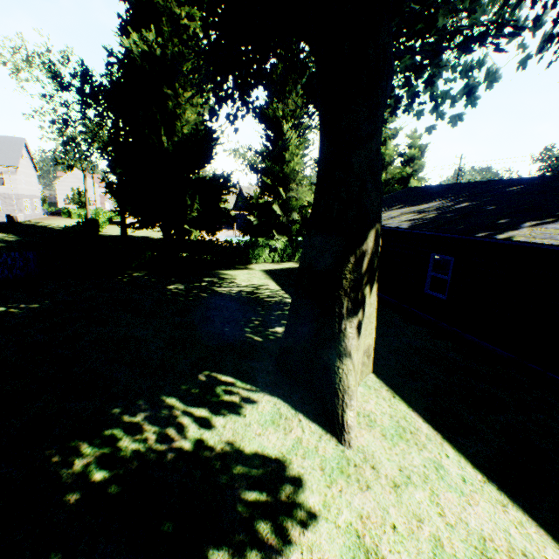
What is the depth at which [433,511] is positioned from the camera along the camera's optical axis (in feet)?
13.1

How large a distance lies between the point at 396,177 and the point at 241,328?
76.0 feet

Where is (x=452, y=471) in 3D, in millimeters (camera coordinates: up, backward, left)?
(-3175, -4629, -2857)

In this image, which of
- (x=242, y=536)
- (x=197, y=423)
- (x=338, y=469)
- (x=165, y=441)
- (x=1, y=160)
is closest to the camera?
(x=242, y=536)

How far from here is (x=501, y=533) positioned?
375 centimetres

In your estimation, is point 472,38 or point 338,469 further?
point 472,38

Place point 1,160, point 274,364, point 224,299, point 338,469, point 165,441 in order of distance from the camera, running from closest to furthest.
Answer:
1. point 338,469
2. point 165,441
3. point 274,364
4. point 224,299
5. point 1,160

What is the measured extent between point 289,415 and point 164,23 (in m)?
25.5

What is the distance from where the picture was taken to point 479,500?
418cm

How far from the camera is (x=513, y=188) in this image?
11.2 m

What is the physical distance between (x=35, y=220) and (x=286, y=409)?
163ft

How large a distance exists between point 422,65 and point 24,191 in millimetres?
51052

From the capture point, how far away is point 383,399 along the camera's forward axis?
249 inches

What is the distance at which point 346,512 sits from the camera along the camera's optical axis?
12.9 ft

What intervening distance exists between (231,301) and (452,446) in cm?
925

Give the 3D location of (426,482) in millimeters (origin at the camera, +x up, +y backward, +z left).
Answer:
(-3207, -4414, -2324)

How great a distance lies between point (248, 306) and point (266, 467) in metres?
7.72

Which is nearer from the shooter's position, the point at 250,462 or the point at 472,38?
the point at 250,462

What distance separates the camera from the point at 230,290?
14062mm

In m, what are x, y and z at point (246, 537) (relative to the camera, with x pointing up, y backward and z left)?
(-3.30, -3.57, 0.42)

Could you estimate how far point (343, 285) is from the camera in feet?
18.9

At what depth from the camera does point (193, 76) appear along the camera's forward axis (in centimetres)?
1048

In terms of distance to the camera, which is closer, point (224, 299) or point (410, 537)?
point (410, 537)
